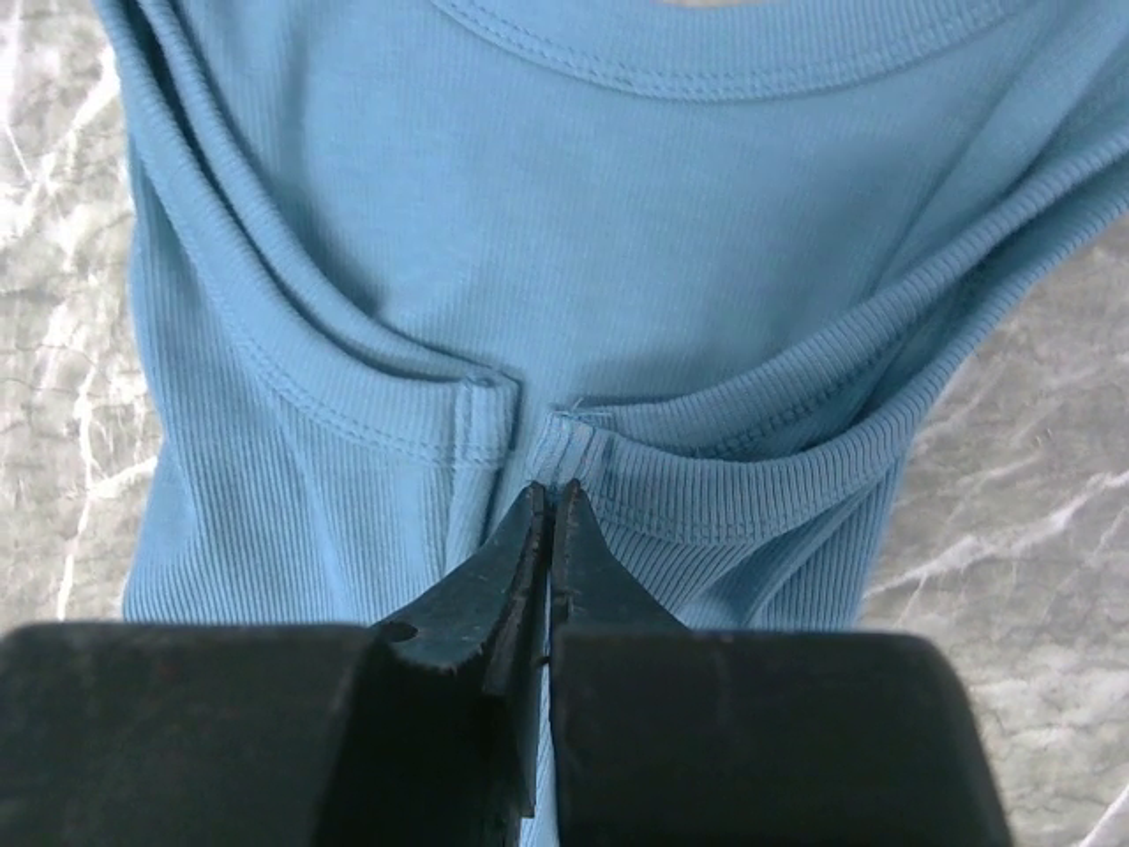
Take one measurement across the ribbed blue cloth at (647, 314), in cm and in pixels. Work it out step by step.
True size ~ 19.3 cm
Endpoints: (134, 314), (1002, 314)
Size in the image = 1002 - 134 = 868 px
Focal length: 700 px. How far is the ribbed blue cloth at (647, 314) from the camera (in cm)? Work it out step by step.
Depth = focal length * true size / size in the image = 700 * 19.3 / 868 = 15.6 cm
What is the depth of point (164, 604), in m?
0.17
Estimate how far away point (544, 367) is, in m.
0.16
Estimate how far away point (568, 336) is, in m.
0.16
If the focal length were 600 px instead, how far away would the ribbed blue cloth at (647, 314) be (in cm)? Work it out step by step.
Depth = focal length * true size / size in the image = 600 * 19.3 / 868 = 13.3 cm
